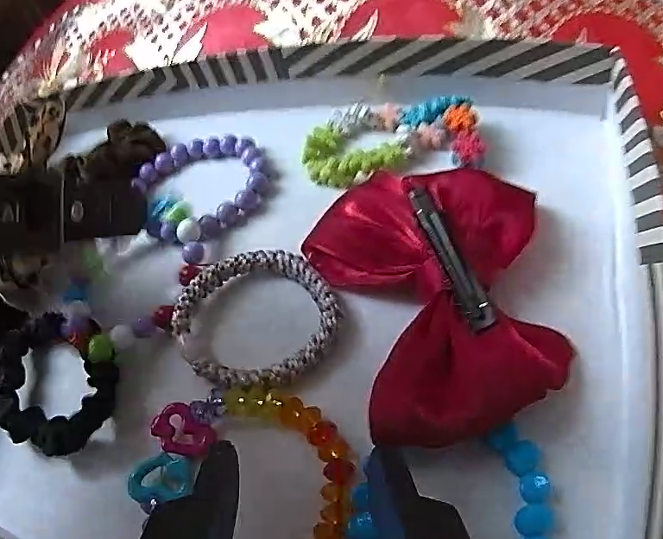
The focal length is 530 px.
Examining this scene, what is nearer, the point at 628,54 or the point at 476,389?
the point at 476,389

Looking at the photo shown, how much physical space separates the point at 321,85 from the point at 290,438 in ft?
0.517

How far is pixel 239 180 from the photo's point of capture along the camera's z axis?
23.1 centimetres

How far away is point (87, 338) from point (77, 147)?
0.150 m

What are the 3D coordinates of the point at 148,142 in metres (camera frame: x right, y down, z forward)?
(-0.089, -0.065, 0.249)

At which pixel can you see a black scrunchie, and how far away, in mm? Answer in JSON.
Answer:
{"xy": [55, 392], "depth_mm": 192}

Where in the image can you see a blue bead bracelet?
(527, 504)

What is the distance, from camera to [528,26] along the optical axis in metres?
0.232

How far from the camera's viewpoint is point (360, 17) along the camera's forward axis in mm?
261

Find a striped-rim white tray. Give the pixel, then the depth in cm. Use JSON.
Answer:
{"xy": [647, 193], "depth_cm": 14.5}

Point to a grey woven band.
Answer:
[254, 315]

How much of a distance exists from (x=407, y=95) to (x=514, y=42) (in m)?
0.056

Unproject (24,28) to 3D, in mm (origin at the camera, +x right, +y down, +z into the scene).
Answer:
(-366, -308, 527)

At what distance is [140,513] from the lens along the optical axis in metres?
0.155

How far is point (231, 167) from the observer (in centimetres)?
23.8

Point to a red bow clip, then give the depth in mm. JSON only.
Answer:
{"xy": [450, 306], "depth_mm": 150}

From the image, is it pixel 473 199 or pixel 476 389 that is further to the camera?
pixel 473 199

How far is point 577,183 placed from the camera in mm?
188

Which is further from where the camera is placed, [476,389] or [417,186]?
[417,186]

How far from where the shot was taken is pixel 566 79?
0.197 metres

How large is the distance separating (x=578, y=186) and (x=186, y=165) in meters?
0.175

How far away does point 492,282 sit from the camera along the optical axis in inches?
6.25

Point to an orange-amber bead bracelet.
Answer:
(314, 488)
